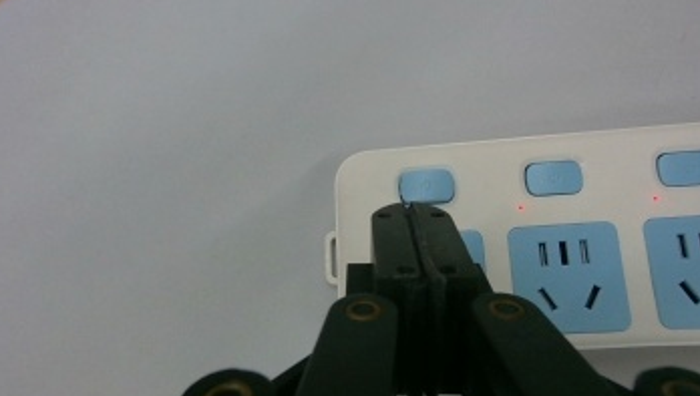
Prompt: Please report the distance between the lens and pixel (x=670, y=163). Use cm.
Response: 14 centimetres

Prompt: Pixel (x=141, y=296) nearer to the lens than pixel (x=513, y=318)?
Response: no

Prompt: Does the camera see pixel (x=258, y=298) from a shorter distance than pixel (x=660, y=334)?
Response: no

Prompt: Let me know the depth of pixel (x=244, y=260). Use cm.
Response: 19 centimetres

